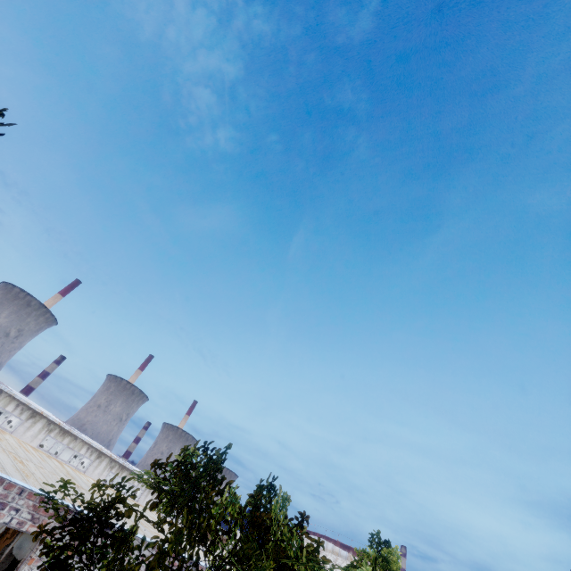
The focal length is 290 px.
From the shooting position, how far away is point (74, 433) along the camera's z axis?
2695cm

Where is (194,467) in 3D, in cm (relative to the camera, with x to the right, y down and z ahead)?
(-234, 468, 732)

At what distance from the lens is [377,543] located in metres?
18.6

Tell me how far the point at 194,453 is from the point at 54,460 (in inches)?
357

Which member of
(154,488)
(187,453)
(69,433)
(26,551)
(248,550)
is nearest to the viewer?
(248,550)

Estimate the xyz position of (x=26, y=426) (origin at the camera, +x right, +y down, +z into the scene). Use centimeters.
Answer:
(-2207, 1204, 2431)

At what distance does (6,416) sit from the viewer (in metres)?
35.1

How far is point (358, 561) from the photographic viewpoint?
693 inches

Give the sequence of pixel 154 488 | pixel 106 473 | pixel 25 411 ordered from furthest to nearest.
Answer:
pixel 106 473 > pixel 25 411 > pixel 154 488

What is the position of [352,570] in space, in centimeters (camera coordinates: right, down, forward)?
(114, 483, 484)

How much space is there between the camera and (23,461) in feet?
29.6

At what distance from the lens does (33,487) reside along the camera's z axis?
7395 mm

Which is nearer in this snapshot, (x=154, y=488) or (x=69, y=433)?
(x=154, y=488)

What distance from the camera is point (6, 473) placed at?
23.4 ft

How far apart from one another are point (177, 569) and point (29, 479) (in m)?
5.58

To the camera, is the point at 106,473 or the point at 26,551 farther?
the point at 106,473

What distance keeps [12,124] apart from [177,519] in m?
6.76

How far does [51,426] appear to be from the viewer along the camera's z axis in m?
25.8

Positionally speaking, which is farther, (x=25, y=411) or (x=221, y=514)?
(x=25, y=411)

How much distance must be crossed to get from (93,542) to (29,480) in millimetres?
4699

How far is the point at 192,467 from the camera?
727cm

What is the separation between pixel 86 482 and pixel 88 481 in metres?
0.54

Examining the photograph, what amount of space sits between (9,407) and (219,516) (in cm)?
2848
